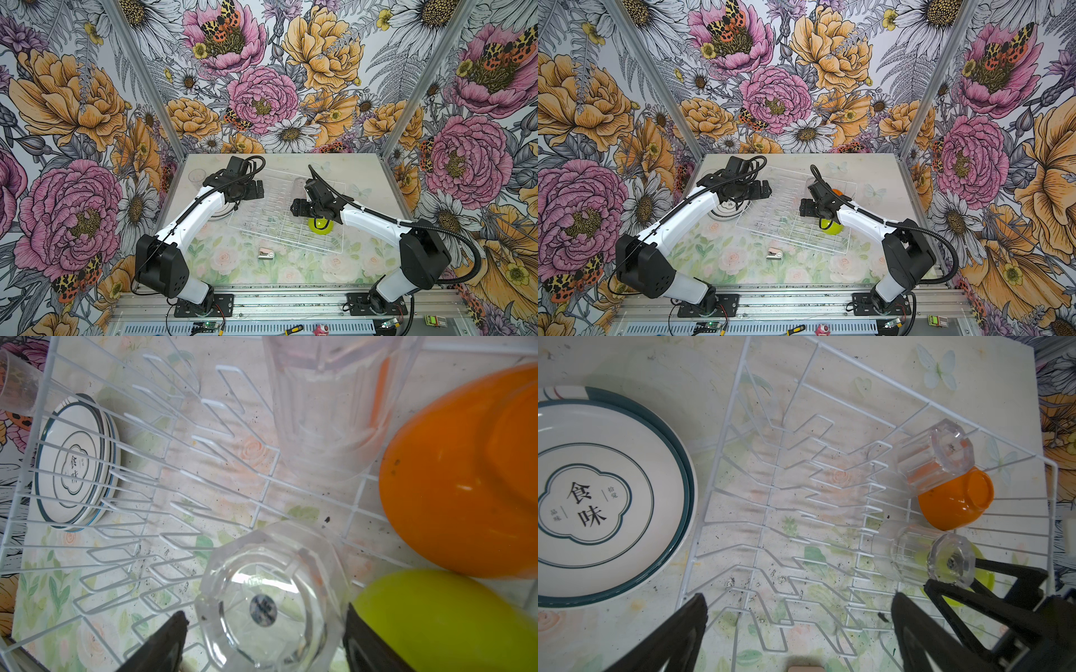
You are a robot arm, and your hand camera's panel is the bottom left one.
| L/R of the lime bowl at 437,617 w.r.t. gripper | Right. |
